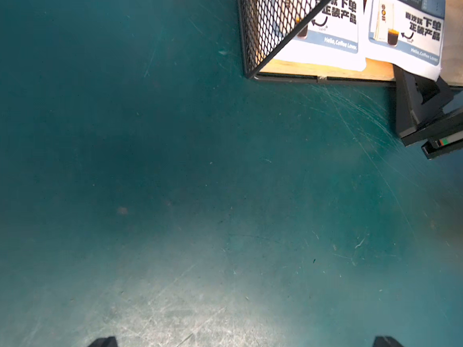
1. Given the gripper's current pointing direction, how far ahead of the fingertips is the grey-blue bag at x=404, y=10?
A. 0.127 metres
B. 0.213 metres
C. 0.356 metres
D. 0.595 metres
B. 0.213 metres
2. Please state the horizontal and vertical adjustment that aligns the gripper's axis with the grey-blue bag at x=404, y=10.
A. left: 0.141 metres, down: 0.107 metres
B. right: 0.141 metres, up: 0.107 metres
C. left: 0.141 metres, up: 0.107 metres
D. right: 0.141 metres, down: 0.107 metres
B. right: 0.141 metres, up: 0.107 metres
